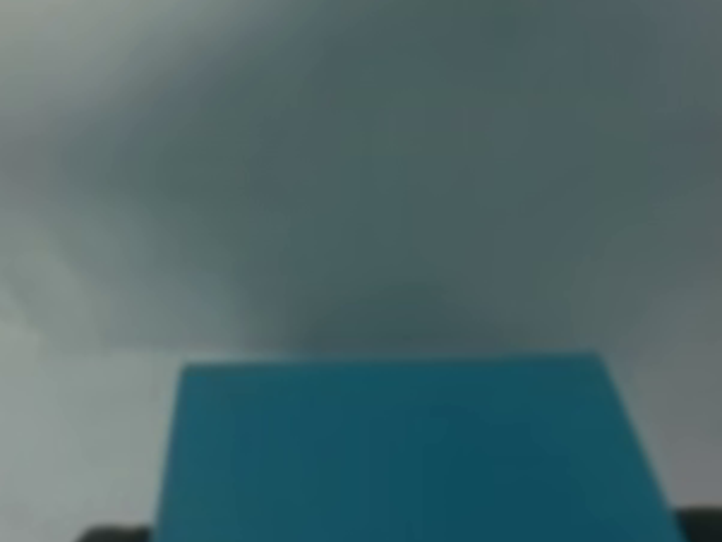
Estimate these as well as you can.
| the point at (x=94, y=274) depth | 18.6 cm |
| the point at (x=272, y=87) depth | 18.1 cm |
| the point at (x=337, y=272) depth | 18.6 cm |
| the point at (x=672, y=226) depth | 18.5 cm |
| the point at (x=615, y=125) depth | 18.2 cm |
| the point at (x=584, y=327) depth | 18.9 cm |
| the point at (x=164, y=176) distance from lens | 18.4 cm |
